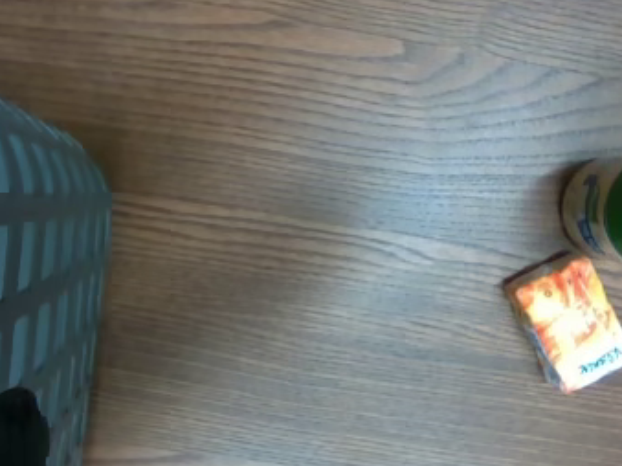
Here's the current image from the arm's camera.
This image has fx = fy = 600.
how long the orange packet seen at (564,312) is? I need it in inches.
3.1 inches, roughly.
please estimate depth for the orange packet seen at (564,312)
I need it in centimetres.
Looks like 36.4 centimetres.
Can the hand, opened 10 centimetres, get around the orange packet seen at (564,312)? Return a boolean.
True
